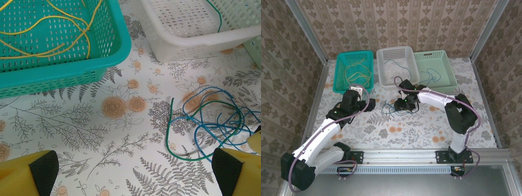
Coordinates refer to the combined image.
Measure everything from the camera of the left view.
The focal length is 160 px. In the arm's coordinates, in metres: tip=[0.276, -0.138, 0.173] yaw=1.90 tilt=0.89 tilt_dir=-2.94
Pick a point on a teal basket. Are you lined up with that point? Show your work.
Teal basket: pixel (81, 69)
Where the gripper would land if lowered straight down: (118, 165)
Error right in the image: about -0.049 m
Error up in the image: about 0.093 m
Image right, in the arm's axes = (cos(yaw), sin(yaw)) = (cos(1.90), sin(1.90)) = (-0.323, 0.946)
Image up, in the arm's axes = (-sin(yaw), cos(yaw)) = (-0.946, -0.323)
Move = error right * image right + error up * image up = -0.049 * (-0.323, 0.946) + 0.093 * (-0.946, -0.323) = (-0.072, -0.076) m
Goal = tip + move = (0.276, -0.138) + (-0.072, -0.076) = (0.204, -0.214) m
Length of the move = sqrt((-0.072)^2 + (-0.076)^2) = 0.105 m
Lined up (within 0.02 m)? 0.105 >= 0.02, so no
